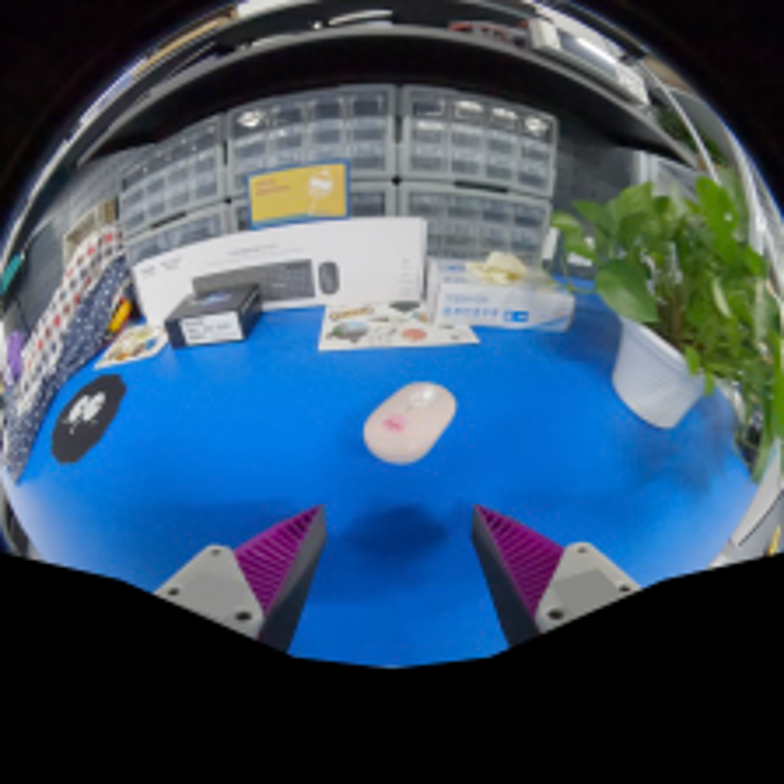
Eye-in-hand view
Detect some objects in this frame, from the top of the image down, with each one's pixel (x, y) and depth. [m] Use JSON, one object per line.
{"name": "yellow card", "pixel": [295, 194], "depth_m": 0.357}
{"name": "clear plastic drawer cabinet", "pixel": [365, 197], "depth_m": 0.426}
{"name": "clear plastic drawer cabinet", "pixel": [460, 222], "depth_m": 0.462}
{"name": "clear plastic drawer cabinet", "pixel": [211, 222], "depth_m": 0.413}
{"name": "small black box", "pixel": [215, 316], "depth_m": 0.374}
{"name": "sticker sheet", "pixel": [400, 323], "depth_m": 0.435}
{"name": "pink computer mouse", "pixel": [400, 432], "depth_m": 0.238}

